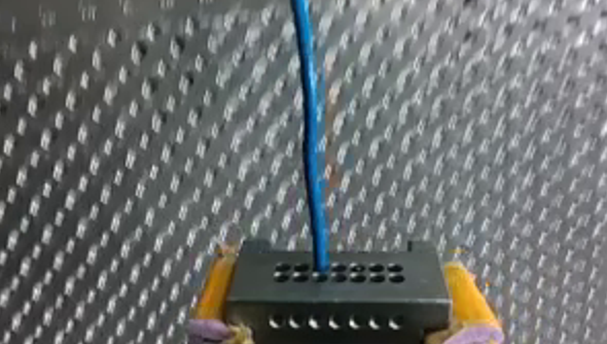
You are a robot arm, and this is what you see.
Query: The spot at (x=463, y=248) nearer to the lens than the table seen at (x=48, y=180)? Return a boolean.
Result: false
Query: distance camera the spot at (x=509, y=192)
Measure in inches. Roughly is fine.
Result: Its depth is about 16 inches.
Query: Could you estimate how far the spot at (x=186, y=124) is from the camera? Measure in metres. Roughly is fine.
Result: I'd estimate 0.35 metres.
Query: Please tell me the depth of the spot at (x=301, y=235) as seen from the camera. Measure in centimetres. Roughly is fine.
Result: Around 39 centimetres.
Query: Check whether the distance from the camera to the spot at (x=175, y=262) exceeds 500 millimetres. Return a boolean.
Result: false
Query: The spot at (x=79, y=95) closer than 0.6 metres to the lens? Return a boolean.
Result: true
